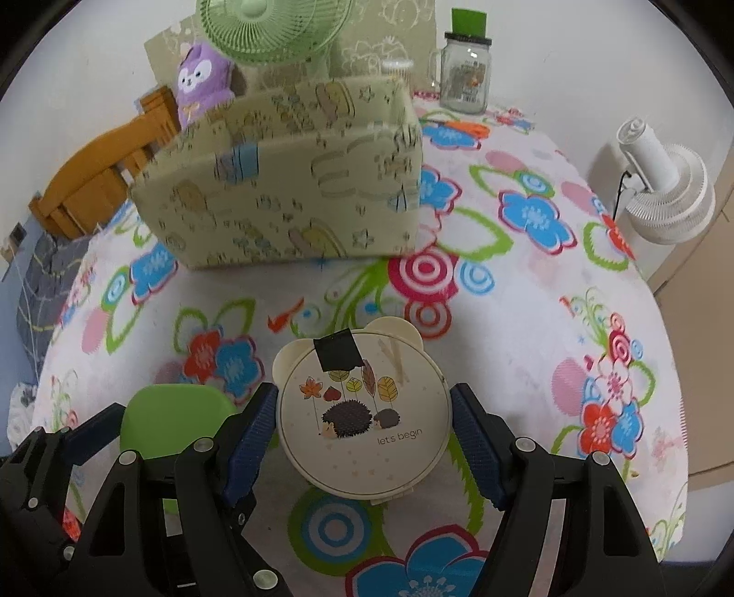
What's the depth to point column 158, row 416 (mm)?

about 114mm

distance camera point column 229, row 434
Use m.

about 0.078m

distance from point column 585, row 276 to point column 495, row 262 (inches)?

about 3.4in

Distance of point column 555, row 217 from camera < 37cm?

yes

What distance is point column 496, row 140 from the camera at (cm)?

about 29.3cm

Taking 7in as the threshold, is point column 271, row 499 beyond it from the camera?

no

